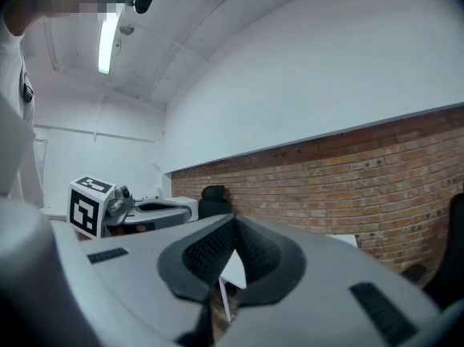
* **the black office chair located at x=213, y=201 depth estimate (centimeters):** 118
